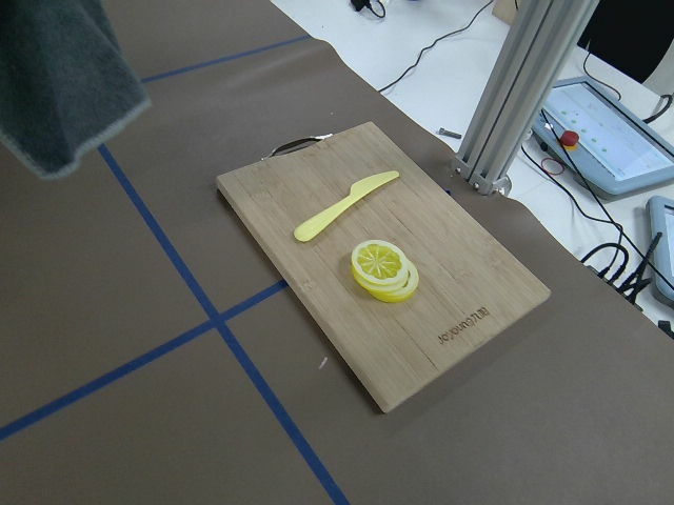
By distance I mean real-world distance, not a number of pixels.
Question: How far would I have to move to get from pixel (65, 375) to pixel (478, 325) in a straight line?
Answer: approx. 389 mm

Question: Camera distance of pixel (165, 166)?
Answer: approx. 595 mm

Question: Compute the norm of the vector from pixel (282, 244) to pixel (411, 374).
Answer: approx. 191 mm

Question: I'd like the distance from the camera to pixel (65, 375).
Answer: approx. 425 mm

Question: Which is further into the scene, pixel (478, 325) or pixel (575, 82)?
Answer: pixel (575, 82)

